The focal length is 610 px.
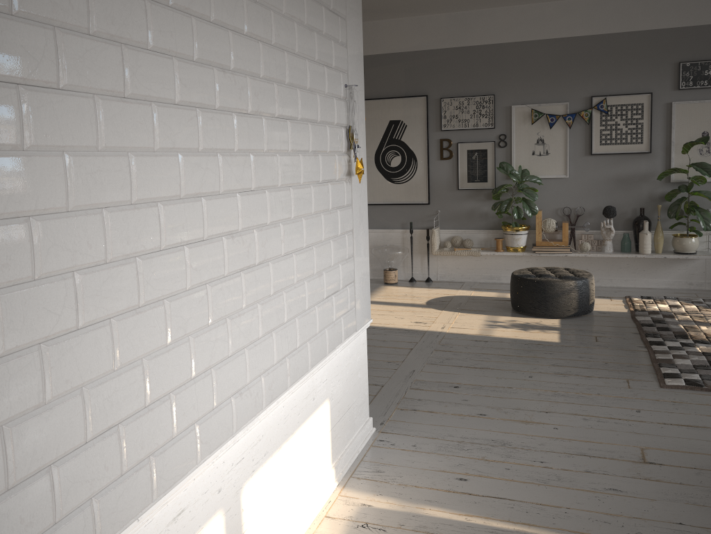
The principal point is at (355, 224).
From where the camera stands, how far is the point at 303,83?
231 cm

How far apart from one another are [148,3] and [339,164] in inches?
51.8

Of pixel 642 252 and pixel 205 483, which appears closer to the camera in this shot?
pixel 205 483

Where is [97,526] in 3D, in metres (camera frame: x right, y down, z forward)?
(-0.54, 0.64, 1.30)

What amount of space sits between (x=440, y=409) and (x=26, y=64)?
2.89 m

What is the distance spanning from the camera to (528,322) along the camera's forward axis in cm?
519

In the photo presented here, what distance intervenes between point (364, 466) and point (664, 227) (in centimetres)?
481

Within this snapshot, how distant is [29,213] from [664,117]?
639 centimetres

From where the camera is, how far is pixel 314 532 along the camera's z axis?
7.67ft

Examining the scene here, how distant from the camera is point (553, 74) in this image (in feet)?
21.3

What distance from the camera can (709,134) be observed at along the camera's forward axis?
19.9ft

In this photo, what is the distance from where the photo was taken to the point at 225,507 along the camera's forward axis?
1.83 meters

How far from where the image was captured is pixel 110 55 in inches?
52.3

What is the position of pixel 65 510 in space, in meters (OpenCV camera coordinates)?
(-0.57, 0.56, 1.21)

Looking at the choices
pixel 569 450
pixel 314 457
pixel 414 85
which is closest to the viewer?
pixel 314 457

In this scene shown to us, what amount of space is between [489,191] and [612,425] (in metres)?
3.92

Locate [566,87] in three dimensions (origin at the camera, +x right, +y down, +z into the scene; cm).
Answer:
(222, -144, 648)

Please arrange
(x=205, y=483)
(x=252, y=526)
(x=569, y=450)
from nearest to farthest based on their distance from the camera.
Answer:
(x=205, y=483) → (x=252, y=526) → (x=569, y=450)

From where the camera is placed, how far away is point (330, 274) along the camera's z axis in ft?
8.46

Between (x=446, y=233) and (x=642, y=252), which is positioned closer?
(x=642, y=252)

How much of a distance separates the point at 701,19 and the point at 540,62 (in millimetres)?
1540

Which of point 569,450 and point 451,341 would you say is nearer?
point 569,450

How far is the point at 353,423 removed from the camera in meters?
2.95
